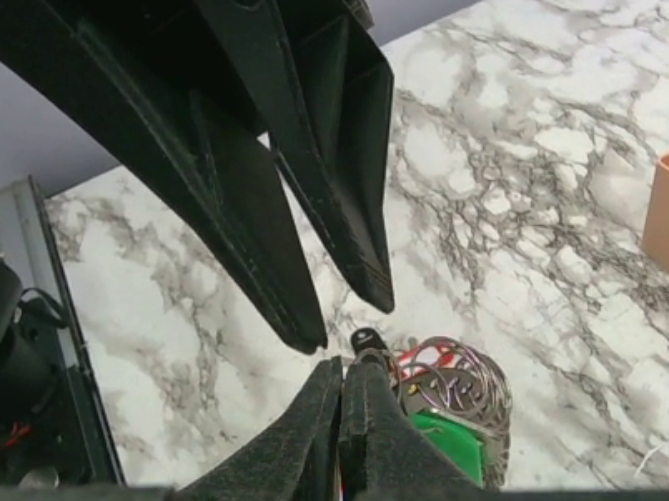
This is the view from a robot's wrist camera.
nearer of the point at [188, 446] and the point at [341, 250]: the point at [341, 250]
the point at [77, 330] depth: 56.8 centimetres
distance from camera to the point at [518, 84]: 66.4 centimetres
lens-to-point at [247, 85] distance: 14.8 centimetres
shallower of the point at [345, 338] and the point at [40, 153]: the point at [345, 338]
distance between the point at [518, 84] and the point at [247, 85]: 57.1 centimetres
